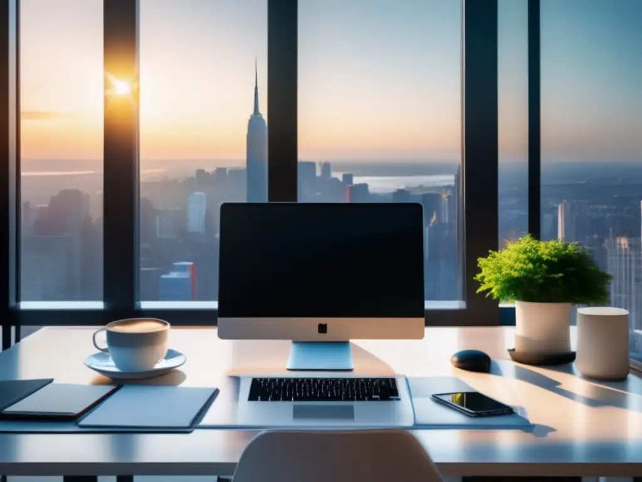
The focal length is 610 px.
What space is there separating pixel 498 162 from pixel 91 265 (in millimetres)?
1673

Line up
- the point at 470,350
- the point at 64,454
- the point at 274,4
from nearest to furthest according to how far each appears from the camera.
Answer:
the point at 64,454 < the point at 470,350 < the point at 274,4

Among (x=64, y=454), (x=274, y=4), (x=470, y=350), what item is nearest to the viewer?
(x=64, y=454)

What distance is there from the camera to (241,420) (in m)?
1.16

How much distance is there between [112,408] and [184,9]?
1.79 m

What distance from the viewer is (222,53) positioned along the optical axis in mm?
2457

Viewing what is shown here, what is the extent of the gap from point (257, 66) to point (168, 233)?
29.8 inches

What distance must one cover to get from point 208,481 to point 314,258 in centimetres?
127

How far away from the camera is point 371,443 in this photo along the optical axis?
77 cm

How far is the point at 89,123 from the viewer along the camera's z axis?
2.45 meters

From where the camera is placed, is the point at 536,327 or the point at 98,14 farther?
the point at 98,14

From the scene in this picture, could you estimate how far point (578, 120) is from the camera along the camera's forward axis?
95.6 inches

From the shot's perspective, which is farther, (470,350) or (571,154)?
(571,154)

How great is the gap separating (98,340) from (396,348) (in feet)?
2.95

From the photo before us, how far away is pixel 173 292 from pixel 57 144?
0.75 m

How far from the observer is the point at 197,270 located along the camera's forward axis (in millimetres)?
2473

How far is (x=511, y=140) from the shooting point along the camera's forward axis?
243 cm

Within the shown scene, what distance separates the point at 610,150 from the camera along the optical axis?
241cm

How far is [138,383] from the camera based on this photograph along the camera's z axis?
1424 mm

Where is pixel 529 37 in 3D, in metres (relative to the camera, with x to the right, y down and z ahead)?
(0.82, -0.80, 2.42)

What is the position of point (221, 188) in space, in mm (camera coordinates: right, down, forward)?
(-398, -210, 2457)

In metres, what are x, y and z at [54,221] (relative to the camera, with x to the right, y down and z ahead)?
(-1.07, -0.08, 2.47)

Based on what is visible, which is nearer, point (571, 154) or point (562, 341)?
point (562, 341)
